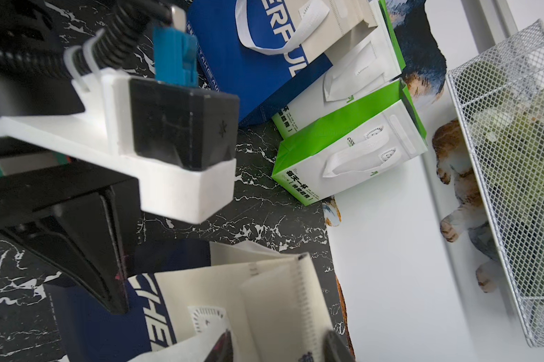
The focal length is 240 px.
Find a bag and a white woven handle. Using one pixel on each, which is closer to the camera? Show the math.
Bag: pixel (365, 138), depth ≈ 37.9 cm
White woven handle: pixel (316, 11), depth ≈ 29.8 cm
Compare the depths: 29.8 < 37.9
Answer: white woven handle
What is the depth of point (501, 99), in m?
0.325
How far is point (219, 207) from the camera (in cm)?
10.0
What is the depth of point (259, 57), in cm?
35.8
